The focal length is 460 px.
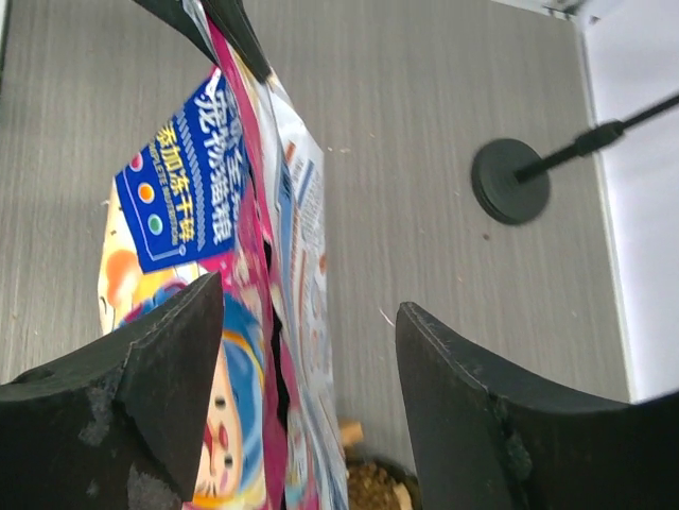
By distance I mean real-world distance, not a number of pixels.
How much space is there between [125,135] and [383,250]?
28.5cm

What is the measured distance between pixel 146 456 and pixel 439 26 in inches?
24.86

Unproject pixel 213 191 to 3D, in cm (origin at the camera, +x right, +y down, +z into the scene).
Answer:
(-6.7, -3.3, 24.0)

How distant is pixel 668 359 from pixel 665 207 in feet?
0.605

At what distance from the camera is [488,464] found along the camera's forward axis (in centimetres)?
7.1

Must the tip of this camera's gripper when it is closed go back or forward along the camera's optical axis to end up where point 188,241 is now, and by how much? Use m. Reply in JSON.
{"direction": "forward", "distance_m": 0.101}

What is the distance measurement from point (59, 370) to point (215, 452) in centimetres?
13.9

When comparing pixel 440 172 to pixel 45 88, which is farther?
pixel 440 172

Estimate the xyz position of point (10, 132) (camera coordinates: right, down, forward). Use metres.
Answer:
(-0.296, -0.110, 0.393)

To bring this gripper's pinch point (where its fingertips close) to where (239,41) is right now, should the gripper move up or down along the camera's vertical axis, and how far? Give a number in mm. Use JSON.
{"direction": "up", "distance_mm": 98}

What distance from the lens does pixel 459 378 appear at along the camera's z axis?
0.277ft

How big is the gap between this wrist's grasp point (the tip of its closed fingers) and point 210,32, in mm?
104

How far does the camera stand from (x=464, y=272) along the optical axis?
534mm

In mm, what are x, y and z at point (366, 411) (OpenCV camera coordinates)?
(26, 157, 460)

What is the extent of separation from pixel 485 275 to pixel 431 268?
72 mm

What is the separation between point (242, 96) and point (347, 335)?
13.18 inches

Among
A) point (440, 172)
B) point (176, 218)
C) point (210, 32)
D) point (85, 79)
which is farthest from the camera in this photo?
point (440, 172)

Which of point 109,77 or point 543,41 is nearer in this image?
point 109,77

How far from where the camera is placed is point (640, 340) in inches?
23.51

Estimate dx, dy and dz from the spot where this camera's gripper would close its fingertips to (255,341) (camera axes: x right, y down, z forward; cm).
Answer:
(-2.9, 2.4, 6.7)

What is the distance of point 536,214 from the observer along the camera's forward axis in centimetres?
57.0

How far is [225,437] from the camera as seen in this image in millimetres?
205

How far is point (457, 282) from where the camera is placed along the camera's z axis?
1.734ft

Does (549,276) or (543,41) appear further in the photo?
(543,41)

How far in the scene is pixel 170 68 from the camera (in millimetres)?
457

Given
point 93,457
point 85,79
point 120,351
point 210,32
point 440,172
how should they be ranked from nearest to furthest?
point 93,457 < point 120,351 < point 210,32 < point 85,79 < point 440,172

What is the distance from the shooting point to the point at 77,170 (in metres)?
0.408
